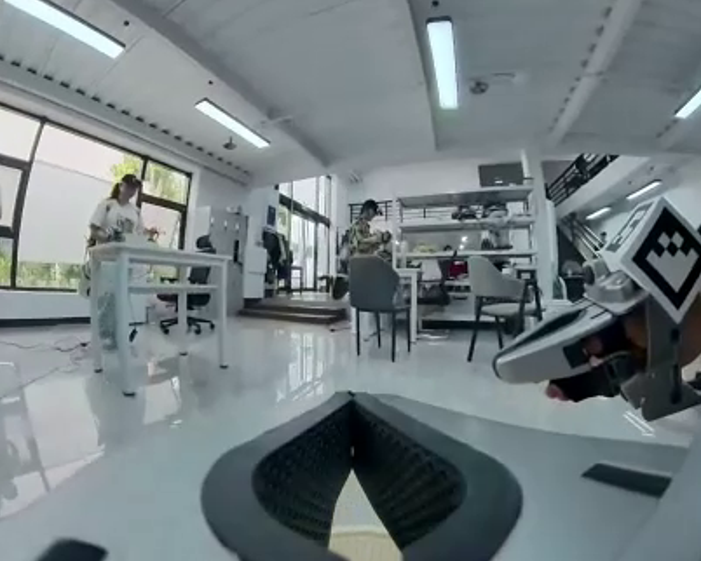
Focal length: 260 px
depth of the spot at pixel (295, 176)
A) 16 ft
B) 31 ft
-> A
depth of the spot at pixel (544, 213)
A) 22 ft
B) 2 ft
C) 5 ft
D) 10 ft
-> D
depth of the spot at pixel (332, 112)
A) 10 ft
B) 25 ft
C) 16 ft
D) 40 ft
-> A
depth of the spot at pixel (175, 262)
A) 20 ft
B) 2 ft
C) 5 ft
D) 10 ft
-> C
